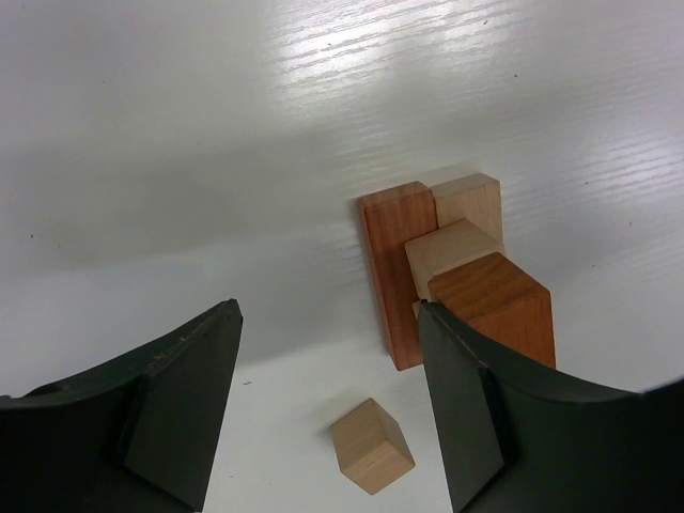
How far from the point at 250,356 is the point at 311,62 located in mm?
133

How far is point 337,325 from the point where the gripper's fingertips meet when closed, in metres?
0.057

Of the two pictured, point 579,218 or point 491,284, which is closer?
point 491,284

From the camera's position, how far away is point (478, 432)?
8.2 centimetres

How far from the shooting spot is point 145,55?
140mm

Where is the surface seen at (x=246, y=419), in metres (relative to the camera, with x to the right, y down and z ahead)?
(-0.052, 0.084, 0.217)

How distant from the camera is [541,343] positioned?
13.6 centimetres

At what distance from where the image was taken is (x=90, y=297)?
0.171m

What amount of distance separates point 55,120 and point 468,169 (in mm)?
160

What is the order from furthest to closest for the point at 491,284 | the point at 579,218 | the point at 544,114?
the point at 579,218 > the point at 544,114 > the point at 491,284

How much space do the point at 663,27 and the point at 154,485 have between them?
0.242 metres

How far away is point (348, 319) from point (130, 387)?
0.136m

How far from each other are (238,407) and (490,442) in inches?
6.51

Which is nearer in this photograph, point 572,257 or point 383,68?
point 383,68

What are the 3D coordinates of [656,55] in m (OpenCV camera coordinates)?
(0.135, -0.088, 0.181)

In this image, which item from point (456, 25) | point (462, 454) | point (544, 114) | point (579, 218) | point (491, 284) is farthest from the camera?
point (579, 218)

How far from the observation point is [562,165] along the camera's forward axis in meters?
0.194

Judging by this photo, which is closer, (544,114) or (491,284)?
(491,284)

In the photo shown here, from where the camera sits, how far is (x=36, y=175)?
0.148 m

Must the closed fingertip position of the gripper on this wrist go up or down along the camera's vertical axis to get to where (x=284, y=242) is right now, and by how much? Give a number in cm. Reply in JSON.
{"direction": "up", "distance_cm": 2.5}

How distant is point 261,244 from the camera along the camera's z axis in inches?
7.00

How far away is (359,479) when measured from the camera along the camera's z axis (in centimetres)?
21.2

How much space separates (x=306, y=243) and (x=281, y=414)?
0.099 metres

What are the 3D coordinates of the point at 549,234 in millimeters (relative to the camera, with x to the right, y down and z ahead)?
(102, -11, 209)

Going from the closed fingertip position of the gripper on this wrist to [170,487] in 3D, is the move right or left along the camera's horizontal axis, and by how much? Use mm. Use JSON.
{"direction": "left", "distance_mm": 31}

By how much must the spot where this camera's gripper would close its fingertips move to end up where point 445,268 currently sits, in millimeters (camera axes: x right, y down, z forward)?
(43, -14, 3)

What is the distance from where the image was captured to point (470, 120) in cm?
17.5
